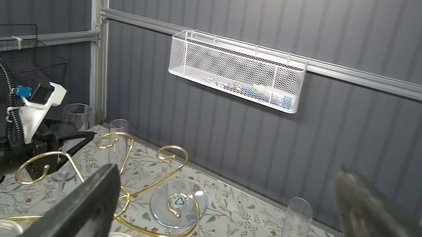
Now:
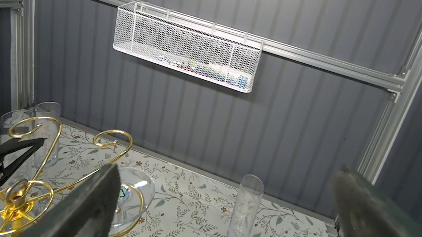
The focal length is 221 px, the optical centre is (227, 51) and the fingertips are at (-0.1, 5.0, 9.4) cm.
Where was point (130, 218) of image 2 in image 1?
[188, 223]
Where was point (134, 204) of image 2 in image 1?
[191, 212]
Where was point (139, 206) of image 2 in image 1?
[195, 214]
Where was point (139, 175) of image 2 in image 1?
[192, 187]
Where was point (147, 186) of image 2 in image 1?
[203, 196]
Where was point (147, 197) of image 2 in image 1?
[202, 208]
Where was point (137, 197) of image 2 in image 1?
[193, 206]
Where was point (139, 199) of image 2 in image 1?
[195, 208]
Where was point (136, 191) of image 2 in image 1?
[192, 200]
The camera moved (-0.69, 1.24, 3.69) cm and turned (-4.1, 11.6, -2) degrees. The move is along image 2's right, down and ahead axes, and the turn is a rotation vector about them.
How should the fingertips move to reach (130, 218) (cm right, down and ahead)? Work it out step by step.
Same point in image 1: (188, 223)
Lens distortion: small, but non-square pixels can throw off triangulation
Estimated depth ≈ 21.6 cm
Right of the camera ≈ -9.5 cm
Down from the camera ≈ 15.4 cm
Offset = (right, down, depth) - fingertips = (-9.5, 15.4, 21.6) - (-0.1, 5.0, 9.4) = (-9.4, 10.4, 12.2) cm
Between the fingers? no
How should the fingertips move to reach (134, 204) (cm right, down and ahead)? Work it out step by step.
Same point in image 1: (191, 212)
Lens distortion: small
Corrected for the turn = (191, 212) rotated by (4.1, -11.6, 2) degrees = (140, 195)
Disparity in y = 195 - 204 = -9 px, too small to triangulate
Estimated depth ≈ 22.8 cm
Right of the camera ≈ -9.6 cm
Down from the camera ≈ 14.9 cm
Offset = (right, down, depth) - fingertips = (-9.6, 14.9, 22.8) - (-0.1, 5.0, 9.4) = (-9.5, 9.9, 13.4) cm
Between the fingers? no
